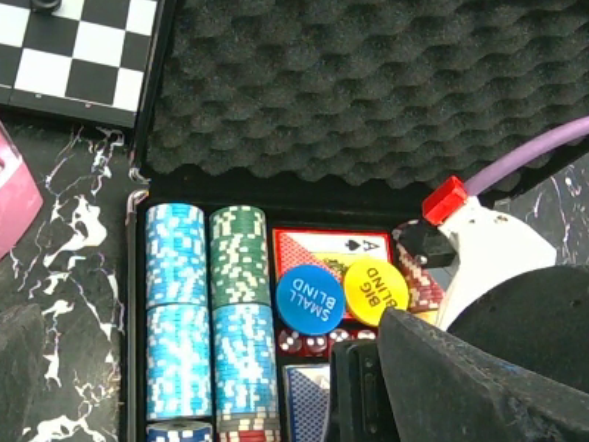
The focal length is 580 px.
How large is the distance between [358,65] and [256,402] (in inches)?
7.90

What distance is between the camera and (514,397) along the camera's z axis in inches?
3.56

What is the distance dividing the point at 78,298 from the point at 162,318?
0.234 feet

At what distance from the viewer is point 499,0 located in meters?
0.29

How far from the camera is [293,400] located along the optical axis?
0.37 meters

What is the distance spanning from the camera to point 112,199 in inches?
16.15

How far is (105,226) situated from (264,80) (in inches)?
6.48

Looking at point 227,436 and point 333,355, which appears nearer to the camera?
point 333,355

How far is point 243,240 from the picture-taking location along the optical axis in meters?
0.38

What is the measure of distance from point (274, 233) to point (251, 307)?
0.222 feet

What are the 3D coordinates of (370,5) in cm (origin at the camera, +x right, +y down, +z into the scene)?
(3.4, -10.0, 28.0)

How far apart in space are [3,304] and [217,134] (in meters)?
0.18

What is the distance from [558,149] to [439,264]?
20.4 centimetres

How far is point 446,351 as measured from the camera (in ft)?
0.37

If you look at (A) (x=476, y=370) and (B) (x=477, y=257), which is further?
(B) (x=477, y=257)

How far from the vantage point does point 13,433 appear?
120mm

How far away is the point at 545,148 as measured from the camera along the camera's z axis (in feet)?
0.83

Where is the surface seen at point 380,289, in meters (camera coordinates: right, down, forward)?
(0.060, 0.049, 0.419)

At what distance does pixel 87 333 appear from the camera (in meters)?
0.37

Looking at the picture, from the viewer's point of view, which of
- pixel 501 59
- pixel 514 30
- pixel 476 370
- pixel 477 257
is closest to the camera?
pixel 476 370

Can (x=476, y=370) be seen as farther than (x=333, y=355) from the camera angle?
No

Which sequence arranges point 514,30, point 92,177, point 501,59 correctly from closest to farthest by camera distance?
point 514,30 < point 501,59 < point 92,177

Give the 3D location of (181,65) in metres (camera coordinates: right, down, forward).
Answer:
(-0.058, -0.080, 0.296)
